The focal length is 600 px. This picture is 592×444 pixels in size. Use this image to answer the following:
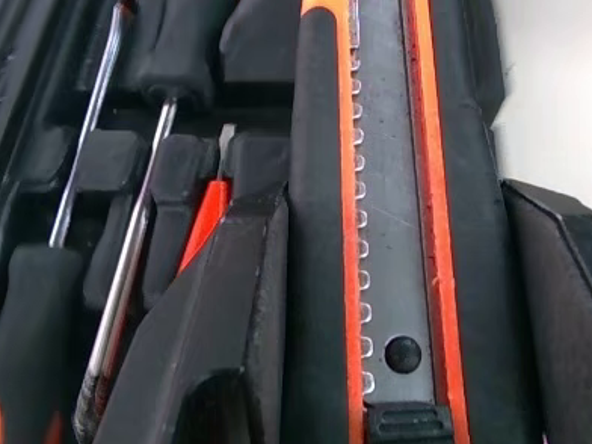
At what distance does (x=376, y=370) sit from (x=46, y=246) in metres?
0.113

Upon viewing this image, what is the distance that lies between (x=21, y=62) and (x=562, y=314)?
0.171 metres

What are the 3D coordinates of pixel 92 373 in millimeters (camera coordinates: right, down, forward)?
(-47, 36, 147)

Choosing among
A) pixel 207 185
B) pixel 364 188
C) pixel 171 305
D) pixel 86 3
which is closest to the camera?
pixel 171 305

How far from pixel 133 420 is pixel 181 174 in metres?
0.109

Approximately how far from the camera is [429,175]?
87 mm

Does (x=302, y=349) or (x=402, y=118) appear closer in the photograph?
(x=302, y=349)

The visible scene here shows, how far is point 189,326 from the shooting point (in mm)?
63

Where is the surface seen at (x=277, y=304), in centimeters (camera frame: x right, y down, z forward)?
(-0.2, 1.0, 7.3)

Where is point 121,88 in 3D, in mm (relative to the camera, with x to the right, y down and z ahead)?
(-54, -41, 186)

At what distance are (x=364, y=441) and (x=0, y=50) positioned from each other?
6.62 inches

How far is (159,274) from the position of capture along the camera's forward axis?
0.153m

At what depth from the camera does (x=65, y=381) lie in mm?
150

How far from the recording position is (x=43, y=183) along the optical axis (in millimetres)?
168

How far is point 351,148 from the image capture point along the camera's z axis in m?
0.091

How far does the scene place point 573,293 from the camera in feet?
0.208

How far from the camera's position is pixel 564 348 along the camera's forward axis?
0.065m

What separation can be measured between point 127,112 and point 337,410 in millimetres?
136

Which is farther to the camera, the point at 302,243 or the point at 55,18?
the point at 55,18

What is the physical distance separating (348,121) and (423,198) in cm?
1.8

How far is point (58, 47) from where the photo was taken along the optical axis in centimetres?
19.0

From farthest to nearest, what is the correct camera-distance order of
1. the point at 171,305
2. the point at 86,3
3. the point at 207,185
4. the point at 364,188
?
the point at 86,3, the point at 207,185, the point at 364,188, the point at 171,305

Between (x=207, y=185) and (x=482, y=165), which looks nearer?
(x=482, y=165)
